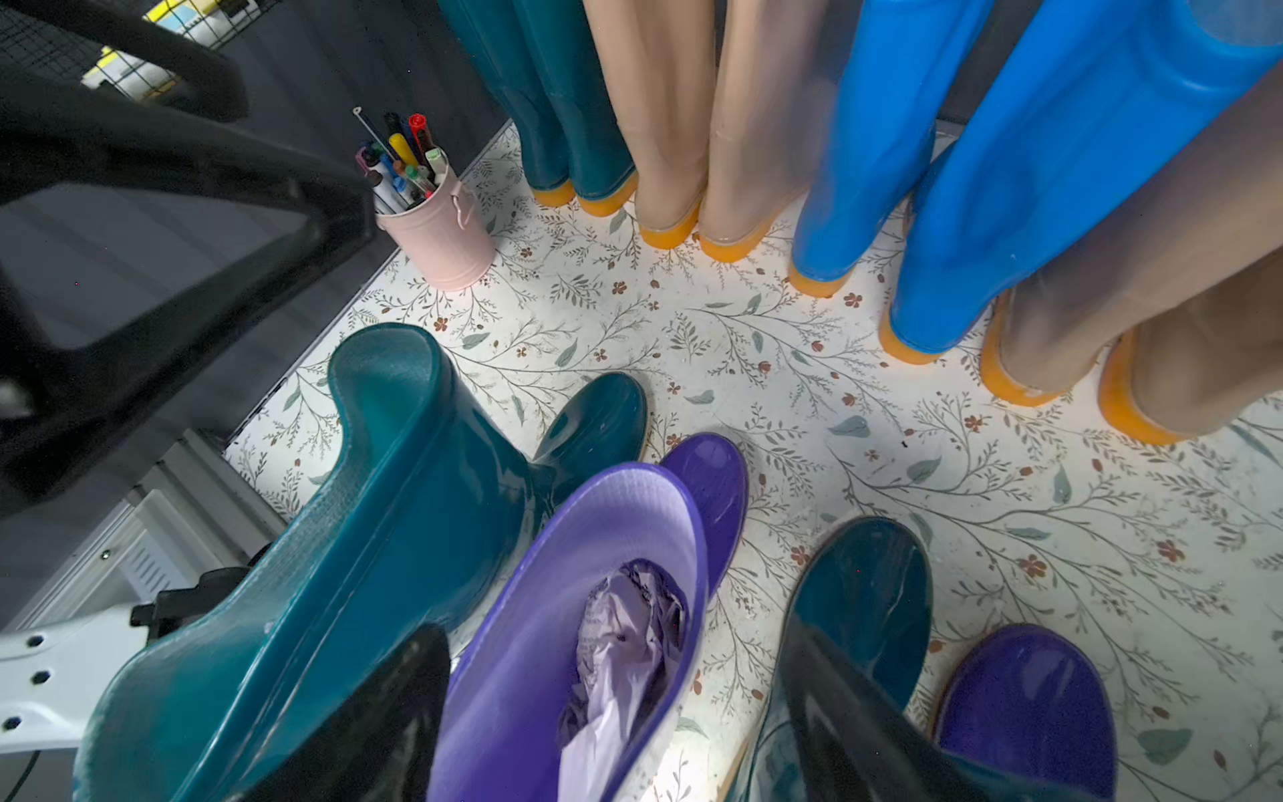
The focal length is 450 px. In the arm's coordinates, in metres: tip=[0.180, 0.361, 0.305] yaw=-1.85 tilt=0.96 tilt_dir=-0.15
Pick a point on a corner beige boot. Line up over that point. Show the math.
Corner beige boot: at (652, 37)
Where the gripper would land: (689, 649)
Error right in the image ≈ 0.006 m, ignoring height (the point only appears left of the landing spot because of the viewpoint)
Error up in the image ≈ 0.365 m
Image right, in the arm's axes = (cos(yaw), sin(yaw)) = (cos(-1.85), sin(-1.85)) = (-0.276, -0.961)
Image up, in the arm's axes = (-sin(yaw), cos(yaw)) = (0.961, -0.276)
Move = error right * image right + error up * image up = 0.006 * (-0.276, -0.961) + 0.365 * (0.961, -0.276) = (0.349, -0.107) m
New position = tip + move = (0.180, 0.361) + (0.349, -0.107) = (0.529, 0.254) m
Length of the move = sqrt(0.349^2 + (-0.107)^2) = 0.365 m
Lined up already (within 0.02 m)? 0.365 >= 0.02, so no
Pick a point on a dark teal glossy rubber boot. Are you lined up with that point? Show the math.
Dark teal glossy rubber boot: at (434, 499)
Where the gripper would land: (689, 649)
Error right in the image ≈ -0.080 m
Error up in the image ≈ 0.046 m
Image right, in the arm's axes = (cos(yaw), sin(yaw)) = (cos(-1.85), sin(-1.85)) = (-0.276, -0.961)
Image up, in the arm's axes = (-sin(yaw), cos(yaw)) = (0.961, -0.276)
Move = error right * image right + error up * image up = -0.080 * (-0.276, -0.961) + 0.046 * (0.961, -0.276) = (0.066, 0.064) m
New position = tip + move = (0.180, 0.361) + (0.066, 0.064) = (0.246, 0.425) m
Length of the move = sqrt(0.066^2 + 0.064^2) = 0.092 m
Lined up (within 0.02 m)? 0.092 >= 0.02, so no
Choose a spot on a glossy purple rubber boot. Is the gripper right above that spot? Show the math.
Glossy purple rubber boot: at (1026, 720)
Where the gripper would land: (689, 649)
Error right in the image ≈ 0.200 m
Error up in the image ≈ -0.032 m
Image right, in the arm's axes = (cos(yaw), sin(yaw)) = (cos(-1.85), sin(-1.85)) = (-0.276, -0.961)
Image up, in the arm's axes = (-sin(yaw), cos(yaw)) = (0.961, -0.276)
Move = error right * image right + error up * image up = 0.200 * (-0.276, -0.961) + (-0.032) * (0.961, -0.276) = (-0.086, -0.183) m
New position = tip + move = (0.180, 0.361) + (-0.086, -0.183) = (0.094, 0.178) m
Length of the move = sqrt((-0.086)^2 + (-0.183)^2) = 0.202 m
Lined up (within 0.02 m)? 0.202 >= 0.02, so no
